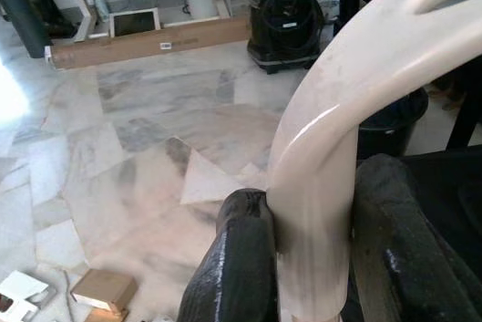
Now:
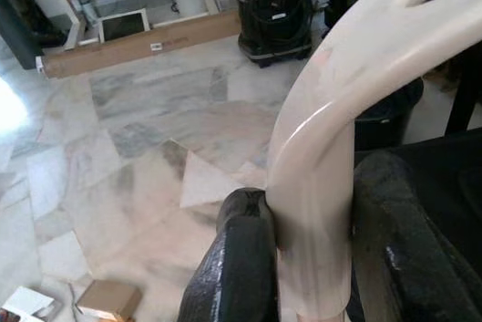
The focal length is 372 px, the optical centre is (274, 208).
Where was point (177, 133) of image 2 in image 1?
[181, 131]
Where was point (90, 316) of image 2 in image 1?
[84, 304]
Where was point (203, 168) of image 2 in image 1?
[206, 167]
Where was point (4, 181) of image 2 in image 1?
[4, 166]
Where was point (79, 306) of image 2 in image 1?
[74, 294]
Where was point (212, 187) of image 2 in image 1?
[214, 186]
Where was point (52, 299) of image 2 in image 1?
[46, 285]
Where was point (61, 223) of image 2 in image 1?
[60, 211]
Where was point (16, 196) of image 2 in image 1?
[16, 181]
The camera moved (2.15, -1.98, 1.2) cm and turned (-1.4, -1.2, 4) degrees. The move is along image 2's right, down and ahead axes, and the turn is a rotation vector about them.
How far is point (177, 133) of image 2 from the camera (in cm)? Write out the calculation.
In image 1: (181, 131)
Lens distortion: small
With the camera's turn undone = (181, 131) rotated by (1.4, 1.2, -4) degrees = (183, 128)
Disparity in x = 183 - 177 = 6 px, too small to triangulate
Estimated depth ≈ 133.9 cm
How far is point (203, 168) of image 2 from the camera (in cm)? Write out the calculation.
In image 1: (206, 167)
Lens distortion: small
With the camera's turn undone = (206, 167) rotated by (1.4, 1.2, -4) degrees = (211, 163)
Disparity in x = 211 - 203 = 8 px, too small to triangulate
Estimated depth ≈ 119.7 cm
